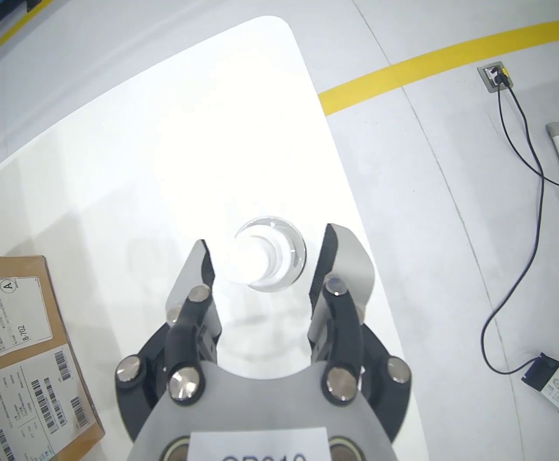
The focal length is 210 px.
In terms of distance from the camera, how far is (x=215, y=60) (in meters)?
0.212

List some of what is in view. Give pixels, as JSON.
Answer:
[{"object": "white core", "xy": [270, 260]}]

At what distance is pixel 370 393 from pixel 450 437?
1.139m

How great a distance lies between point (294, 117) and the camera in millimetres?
199

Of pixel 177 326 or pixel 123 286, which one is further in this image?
pixel 123 286

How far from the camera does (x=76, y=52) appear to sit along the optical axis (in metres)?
1.074

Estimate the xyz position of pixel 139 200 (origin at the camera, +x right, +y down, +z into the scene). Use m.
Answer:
(-0.135, -0.034, 0.219)

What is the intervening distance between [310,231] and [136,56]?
1407 mm

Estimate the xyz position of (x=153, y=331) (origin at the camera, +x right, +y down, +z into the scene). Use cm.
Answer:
(-11.8, 10.0, 21.6)

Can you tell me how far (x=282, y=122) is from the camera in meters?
0.201

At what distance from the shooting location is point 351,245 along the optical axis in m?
0.097

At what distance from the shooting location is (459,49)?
717 millimetres

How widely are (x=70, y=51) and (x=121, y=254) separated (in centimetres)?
169.7

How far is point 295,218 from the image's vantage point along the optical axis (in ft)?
0.647

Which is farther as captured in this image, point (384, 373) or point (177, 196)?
point (177, 196)

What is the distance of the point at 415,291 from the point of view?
0.728 metres

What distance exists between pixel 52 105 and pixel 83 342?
1.567 m

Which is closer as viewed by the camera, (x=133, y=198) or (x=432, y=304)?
(x=133, y=198)
